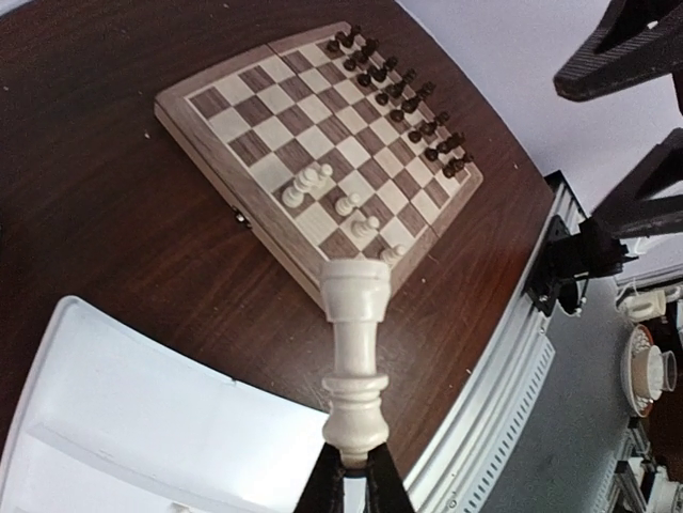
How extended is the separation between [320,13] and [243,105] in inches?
9.86

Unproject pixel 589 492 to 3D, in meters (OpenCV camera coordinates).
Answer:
(0.432, 0.406, 0.464)

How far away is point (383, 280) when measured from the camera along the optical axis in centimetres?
8.8

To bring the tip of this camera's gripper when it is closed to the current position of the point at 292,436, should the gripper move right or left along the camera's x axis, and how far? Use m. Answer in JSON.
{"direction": "left", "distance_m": 0.050}

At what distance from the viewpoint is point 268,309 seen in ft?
0.986

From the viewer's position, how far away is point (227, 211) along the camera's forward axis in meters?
0.304

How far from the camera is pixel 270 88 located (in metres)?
0.327

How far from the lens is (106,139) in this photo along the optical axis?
26.1 cm

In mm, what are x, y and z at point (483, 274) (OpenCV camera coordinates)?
(171, 9, 440)

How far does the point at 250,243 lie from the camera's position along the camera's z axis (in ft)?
1.009

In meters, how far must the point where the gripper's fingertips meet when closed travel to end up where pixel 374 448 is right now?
0.014

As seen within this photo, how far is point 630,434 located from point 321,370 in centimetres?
75.3

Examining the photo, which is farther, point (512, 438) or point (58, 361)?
point (512, 438)

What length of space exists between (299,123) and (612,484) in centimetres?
84.4

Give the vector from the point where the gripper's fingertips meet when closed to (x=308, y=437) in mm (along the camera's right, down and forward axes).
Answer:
(-37, 93, 191)

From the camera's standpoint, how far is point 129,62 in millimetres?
284

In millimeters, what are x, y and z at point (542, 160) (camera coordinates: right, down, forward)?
(387, -215, 636)

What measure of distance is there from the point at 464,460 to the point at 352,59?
481mm

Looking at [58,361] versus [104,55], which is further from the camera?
[104,55]

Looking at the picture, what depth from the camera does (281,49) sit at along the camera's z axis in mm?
346

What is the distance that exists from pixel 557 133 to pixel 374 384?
2.251 feet

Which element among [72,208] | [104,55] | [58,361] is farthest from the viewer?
[104,55]

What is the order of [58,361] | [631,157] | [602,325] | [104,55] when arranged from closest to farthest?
[58,361] < [104,55] < [631,157] < [602,325]

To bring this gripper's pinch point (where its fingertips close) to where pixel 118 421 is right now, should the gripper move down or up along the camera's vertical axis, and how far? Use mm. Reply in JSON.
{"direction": "down", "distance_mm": 64}

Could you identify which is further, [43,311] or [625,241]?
[625,241]

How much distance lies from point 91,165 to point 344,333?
299 millimetres

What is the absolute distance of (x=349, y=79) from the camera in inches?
14.96
